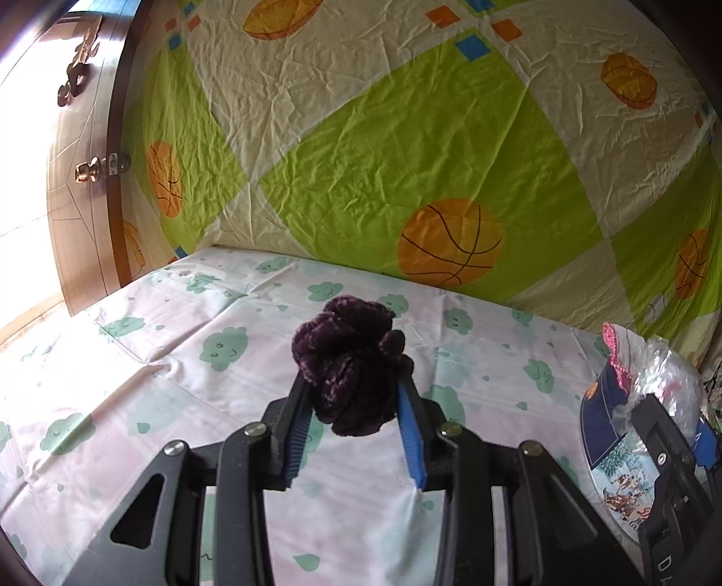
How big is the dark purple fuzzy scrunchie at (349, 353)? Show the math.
Physical size ~ 6.0 cm
Opposite edges: (330, 300), (380, 426)
Apparent size = sqrt((380 - 330)**2 + (426 - 300)**2) = 136 px
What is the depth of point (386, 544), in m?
0.12
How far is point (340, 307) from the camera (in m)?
0.12
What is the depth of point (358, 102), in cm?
29.6
